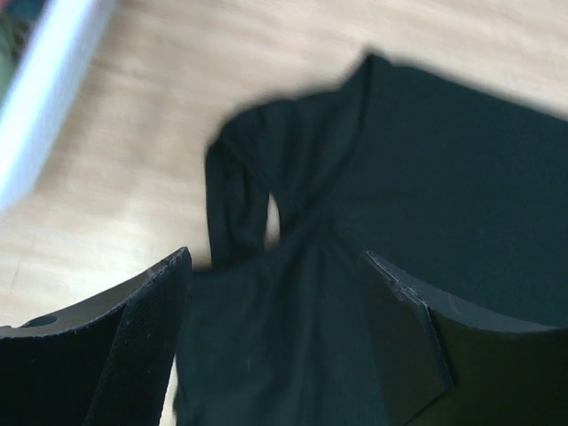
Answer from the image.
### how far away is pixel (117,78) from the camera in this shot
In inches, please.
9.7 in.

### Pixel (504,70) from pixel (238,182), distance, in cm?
22.9 cm.

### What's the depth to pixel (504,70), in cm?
27.5 cm.

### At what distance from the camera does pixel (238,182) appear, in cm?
26.0 cm.

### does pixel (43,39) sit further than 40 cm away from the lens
No.

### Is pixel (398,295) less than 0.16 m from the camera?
Yes.

